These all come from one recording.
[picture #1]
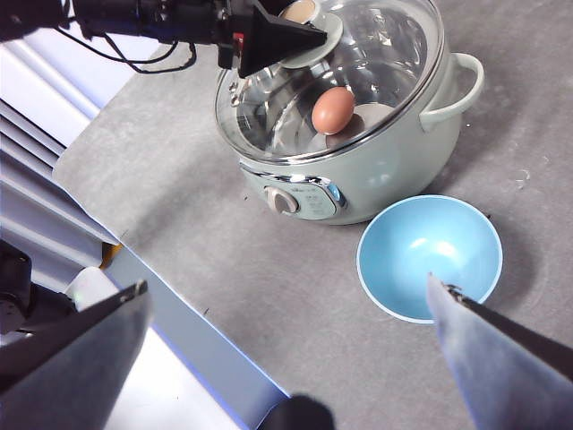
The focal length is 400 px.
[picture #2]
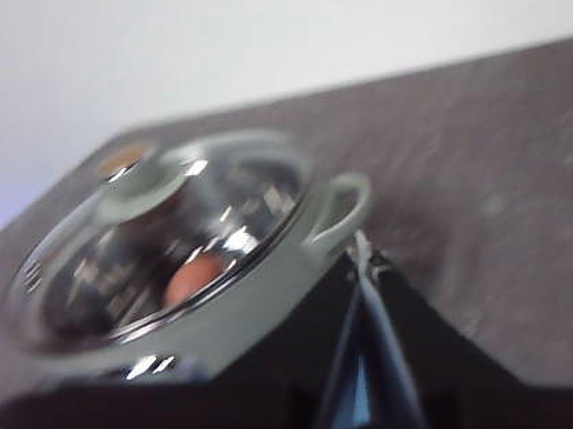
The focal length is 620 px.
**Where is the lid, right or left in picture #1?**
Right

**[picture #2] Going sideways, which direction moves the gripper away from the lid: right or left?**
Right

